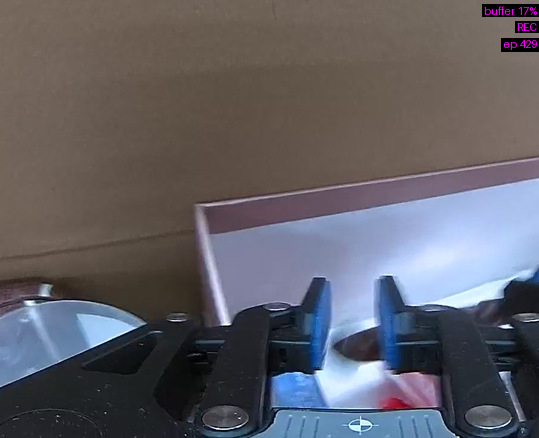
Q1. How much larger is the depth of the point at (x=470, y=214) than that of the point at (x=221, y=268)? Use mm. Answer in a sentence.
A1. The range offset of the point at (x=470, y=214) beyond the point at (x=221, y=268) is 35 mm.

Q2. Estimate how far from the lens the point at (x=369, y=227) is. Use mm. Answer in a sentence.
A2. The photo places the point at (x=369, y=227) at a depth of 210 mm.

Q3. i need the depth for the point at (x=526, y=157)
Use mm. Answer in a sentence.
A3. The photo places the point at (x=526, y=157) at a depth of 221 mm.

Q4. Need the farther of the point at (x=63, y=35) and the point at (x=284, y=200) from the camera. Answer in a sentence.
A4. Of the point at (x=63, y=35) and the point at (x=284, y=200), the one sitting further away is the point at (x=284, y=200).

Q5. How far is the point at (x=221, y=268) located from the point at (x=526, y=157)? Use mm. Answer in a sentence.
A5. The direct distance between the point at (x=221, y=268) and the point at (x=526, y=157) works out to 176 mm.

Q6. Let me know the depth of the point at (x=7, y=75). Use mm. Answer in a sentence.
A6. The z-distance from the camera to the point at (x=7, y=75) is 121 mm.

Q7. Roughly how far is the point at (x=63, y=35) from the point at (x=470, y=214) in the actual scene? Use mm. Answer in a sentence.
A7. A string stretched from the point at (x=63, y=35) to the point at (x=470, y=214) would measure 216 mm.

